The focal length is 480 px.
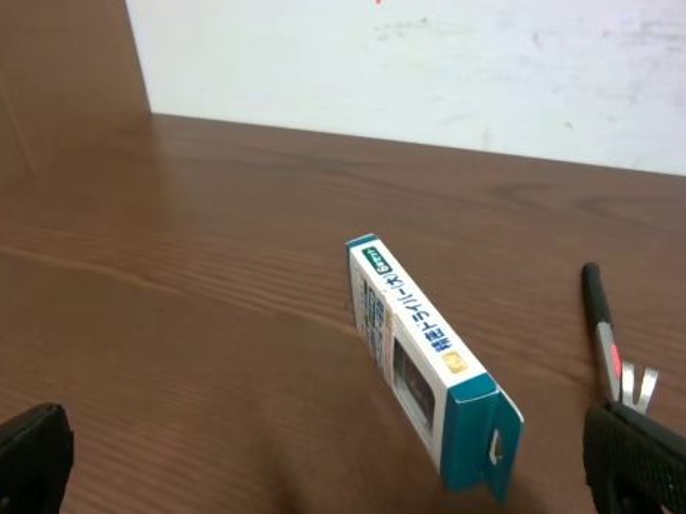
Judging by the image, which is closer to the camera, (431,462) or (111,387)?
(431,462)

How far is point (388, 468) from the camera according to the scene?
0.856 feet

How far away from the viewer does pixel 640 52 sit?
0.48m

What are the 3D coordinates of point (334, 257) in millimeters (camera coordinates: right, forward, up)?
(-8, 422, 0)

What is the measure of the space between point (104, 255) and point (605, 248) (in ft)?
1.47

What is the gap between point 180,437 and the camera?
0.28 metres

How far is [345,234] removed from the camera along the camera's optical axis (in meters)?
0.45

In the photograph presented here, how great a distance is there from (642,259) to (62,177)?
0.61 meters

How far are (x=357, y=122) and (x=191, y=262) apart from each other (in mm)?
320

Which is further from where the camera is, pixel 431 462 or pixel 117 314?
pixel 117 314

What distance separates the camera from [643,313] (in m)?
0.36

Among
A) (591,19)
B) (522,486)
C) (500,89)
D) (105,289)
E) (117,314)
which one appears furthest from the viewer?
(500,89)

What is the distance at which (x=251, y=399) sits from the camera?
0.30 m

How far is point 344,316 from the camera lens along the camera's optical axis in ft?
1.18

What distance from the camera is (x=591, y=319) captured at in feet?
1.12

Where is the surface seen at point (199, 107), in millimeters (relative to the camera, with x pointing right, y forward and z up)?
(-209, 701, 218)

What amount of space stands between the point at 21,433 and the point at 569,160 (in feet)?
1.99

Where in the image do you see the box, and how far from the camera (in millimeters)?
(430, 354), 225 millimeters
